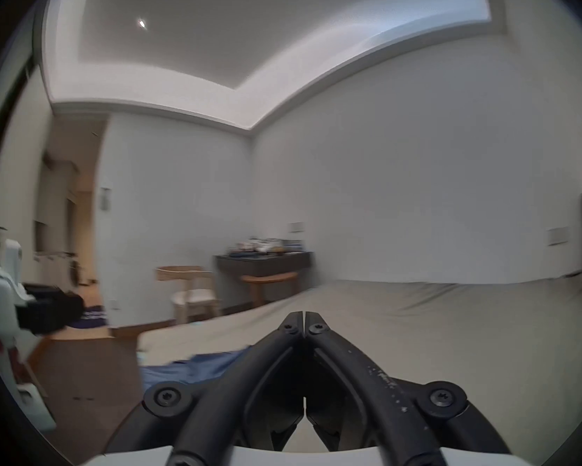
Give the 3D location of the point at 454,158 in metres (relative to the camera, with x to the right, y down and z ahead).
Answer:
(1.034, -0.476, 0.923)

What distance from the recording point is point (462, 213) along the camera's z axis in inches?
36.04

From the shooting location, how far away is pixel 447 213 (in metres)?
0.99

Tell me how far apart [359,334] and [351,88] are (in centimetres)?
190.0

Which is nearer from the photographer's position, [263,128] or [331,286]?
[331,286]

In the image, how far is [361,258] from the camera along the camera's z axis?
1.49m

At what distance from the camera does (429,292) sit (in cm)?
94.8

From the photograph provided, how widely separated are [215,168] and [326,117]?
1.44 m

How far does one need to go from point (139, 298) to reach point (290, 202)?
1868mm

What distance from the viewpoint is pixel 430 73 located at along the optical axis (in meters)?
0.91

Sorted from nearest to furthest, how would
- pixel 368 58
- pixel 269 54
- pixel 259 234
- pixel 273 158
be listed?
pixel 368 58
pixel 269 54
pixel 273 158
pixel 259 234

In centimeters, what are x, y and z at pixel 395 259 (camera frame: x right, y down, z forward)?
(74.1, 19.3, 127.5)

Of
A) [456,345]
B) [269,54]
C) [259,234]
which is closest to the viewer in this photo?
[456,345]

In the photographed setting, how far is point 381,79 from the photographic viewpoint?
3.988 feet

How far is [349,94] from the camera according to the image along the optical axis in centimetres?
145.9

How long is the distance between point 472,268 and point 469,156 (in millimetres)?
718

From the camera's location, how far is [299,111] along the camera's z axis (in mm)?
1928

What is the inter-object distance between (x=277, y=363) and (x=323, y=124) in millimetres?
1987

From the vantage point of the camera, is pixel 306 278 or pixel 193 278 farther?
pixel 306 278

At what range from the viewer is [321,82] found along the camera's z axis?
1555 mm

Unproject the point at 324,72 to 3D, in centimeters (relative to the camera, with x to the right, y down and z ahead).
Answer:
(28.8, -153.8, 148.4)

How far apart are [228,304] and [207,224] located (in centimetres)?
95.6

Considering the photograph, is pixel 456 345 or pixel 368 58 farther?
pixel 368 58
